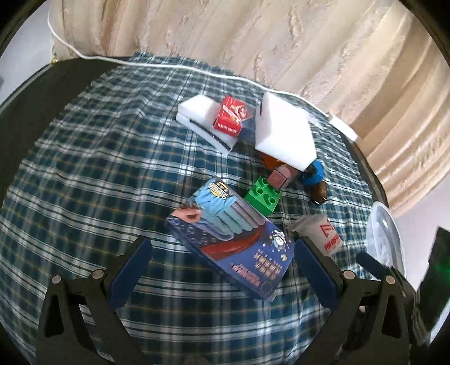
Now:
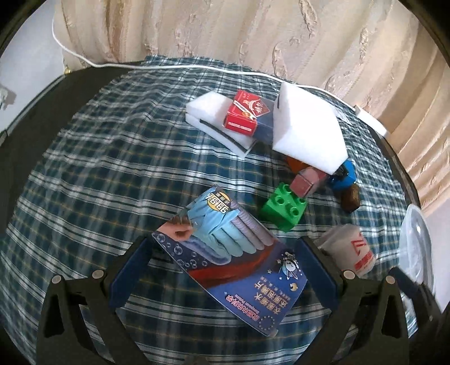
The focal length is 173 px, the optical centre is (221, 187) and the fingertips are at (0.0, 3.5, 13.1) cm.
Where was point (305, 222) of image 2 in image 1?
[279, 210]
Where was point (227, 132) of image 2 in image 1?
[214, 132]
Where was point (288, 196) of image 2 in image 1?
[266, 188]
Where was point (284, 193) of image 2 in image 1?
[263, 185]
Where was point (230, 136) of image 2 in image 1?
[217, 135]
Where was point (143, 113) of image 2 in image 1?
[137, 109]
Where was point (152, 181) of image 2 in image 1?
[149, 172]
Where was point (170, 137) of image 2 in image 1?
[162, 133]
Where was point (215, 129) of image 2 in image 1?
[203, 128]
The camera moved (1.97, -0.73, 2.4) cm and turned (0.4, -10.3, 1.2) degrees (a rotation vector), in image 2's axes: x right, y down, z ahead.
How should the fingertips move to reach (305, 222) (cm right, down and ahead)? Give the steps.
In image 1: (279, 210)
Lens distortion: too large to triangulate
Estimated depth: about 15.2 cm
Right of the camera: about 8.1 cm
Down from the camera: about 3.4 cm
From the fingertips = (right, down, depth) - fingertips = (8.1, 3.4, 15.2) - (0.0, 3.5, 13.1) = (8.1, -0.1, 2.1) cm
If I closed now, would that point be between the fingertips? no
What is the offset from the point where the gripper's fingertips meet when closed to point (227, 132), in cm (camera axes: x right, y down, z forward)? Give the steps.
In image 1: (214, 132)
Lens distortion: small
With the camera's turn undone = (214, 132) rotated by (-0.4, 10.3, -1.2) degrees = (244, 133)
Disparity in x = 244 - 227 = 17 px
Pixels from centre = 244 - 221 = 23 px
Depth = (focal length * move right - pixels from centre * move ahead) / disparity = (173 * 1.97 - 23 * 2.4) / 17 = (340.81 - 55.2) / 17 = 285.61 / 17 = 16.8 cm
Right of the camera: about 0.5 cm
Down from the camera: about -5.6 cm
From the fingertips = (right, down, depth) - fingertips = (0.5, -5.6, 16.8) - (0.0, 3.5, 13.1) = (0.5, -9.1, 3.7) cm
If I closed now, would that point be between the fingertips? no
